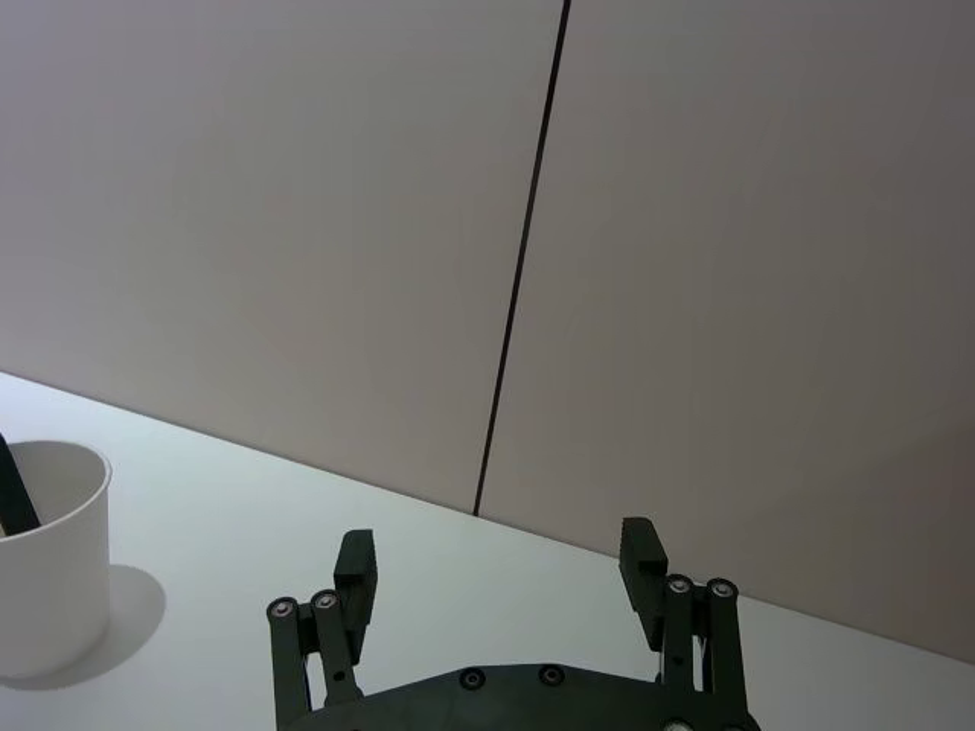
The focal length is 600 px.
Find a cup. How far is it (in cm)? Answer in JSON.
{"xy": [52, 564], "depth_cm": 33.1}
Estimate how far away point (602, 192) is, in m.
0.443
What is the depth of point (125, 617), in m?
0.401
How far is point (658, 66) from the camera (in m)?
0.404
